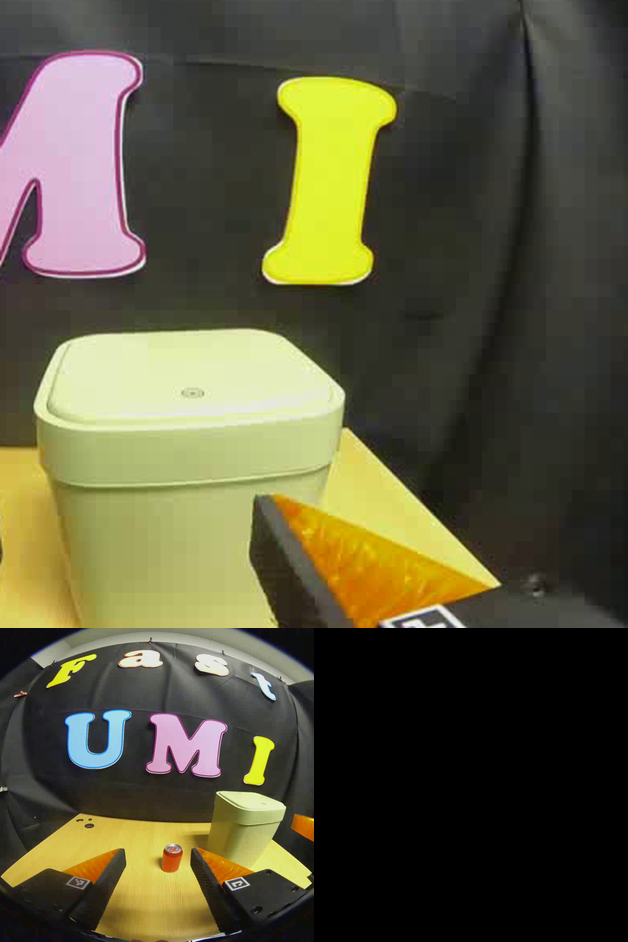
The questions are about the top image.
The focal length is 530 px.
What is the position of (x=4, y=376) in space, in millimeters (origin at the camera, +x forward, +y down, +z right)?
(576, 100, -394)

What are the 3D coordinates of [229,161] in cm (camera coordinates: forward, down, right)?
(56.7, -19.9, -9.1)

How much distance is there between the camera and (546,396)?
718 mm

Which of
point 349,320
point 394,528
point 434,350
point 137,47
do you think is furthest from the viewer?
point 434,350

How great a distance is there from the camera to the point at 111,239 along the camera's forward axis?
1.807 ft

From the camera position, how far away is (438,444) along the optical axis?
0.857m

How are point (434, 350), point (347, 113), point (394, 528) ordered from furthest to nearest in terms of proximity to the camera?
point (434, 350)
point (347, 113)
point (394, 528)

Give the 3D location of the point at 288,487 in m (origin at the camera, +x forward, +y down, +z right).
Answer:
(0.306, 0.121, -0.009)

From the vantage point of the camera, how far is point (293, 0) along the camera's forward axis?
51.9cm

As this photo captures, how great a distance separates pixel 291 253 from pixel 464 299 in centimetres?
30.0

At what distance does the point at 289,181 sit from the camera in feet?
1.979

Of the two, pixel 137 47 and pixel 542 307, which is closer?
pixel 137 47

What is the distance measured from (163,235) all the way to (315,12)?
0.371 meters

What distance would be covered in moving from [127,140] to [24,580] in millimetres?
557

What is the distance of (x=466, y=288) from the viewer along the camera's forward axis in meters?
0.764

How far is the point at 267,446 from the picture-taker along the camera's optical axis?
0.953 ft

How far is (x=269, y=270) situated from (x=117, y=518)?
0.420 metres

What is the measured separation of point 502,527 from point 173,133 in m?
0.818

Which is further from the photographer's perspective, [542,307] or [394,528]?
[542,307]

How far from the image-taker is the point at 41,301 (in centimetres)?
55.0

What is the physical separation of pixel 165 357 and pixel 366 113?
431 millimetres

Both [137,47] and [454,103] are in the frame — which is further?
[454,103]

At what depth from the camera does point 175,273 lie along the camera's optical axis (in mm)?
599
